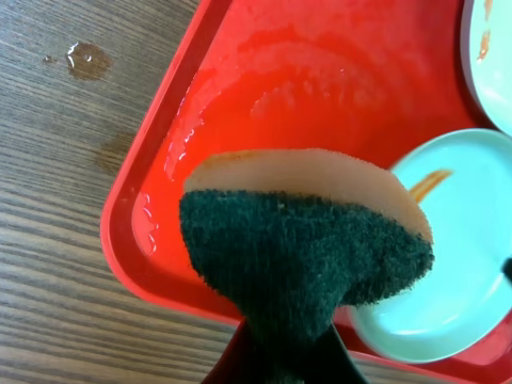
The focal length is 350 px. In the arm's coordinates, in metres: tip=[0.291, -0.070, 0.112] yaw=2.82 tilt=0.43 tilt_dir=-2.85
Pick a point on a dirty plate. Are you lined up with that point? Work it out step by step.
Dirty plate: pixel (483, 207)
Spot straight below the gripper: (214, 206)
Gap right in the picture ≈ 0.218 m
Gap up in the picture ≈ -0.018 m
Picture right, in the arm's axes = (cos(yaw), sin(yaw)) = (cos(2.82), sin(2.82)) = (-0.949, 0.316)
Picture up, in the arm's axes = (-sin(yaw), cos(yaw)) = (-0.316, -0.949)
Move = gap right * picture right + gap up * picture up = 0.218 * (-0.949, 0.316) + (-0.018) * (-0.316, -0.949) = (-0.201, 0.086) m
New position = tip + move = (0.291, -0.070) + (-0.201, 0.086) = (0.090, 0.016) m
Length of the move = sqrt((-0.201)^2 + 0.086^2) = 0.219 m
Lined up (within 0.02 m)? 0.219 >= 0.02, so no
